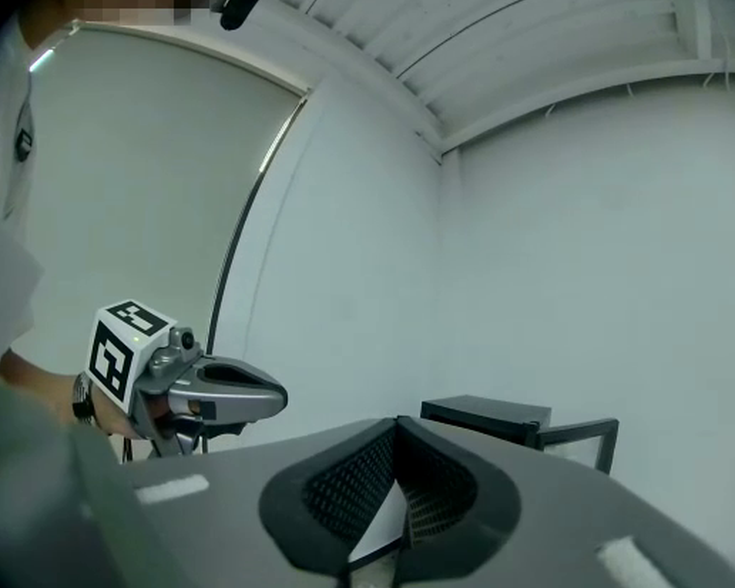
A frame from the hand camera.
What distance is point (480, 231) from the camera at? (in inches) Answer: Roughly 43.7 in.
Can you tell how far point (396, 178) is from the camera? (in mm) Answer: Approximately 1151 mm.
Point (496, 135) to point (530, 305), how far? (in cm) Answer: They're about 123.0 cm apart.
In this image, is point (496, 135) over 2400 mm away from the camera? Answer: No
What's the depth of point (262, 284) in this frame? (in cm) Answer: Depth: 71.1 cm.
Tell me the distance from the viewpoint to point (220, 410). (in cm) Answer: Estimated at 15.8 cm.
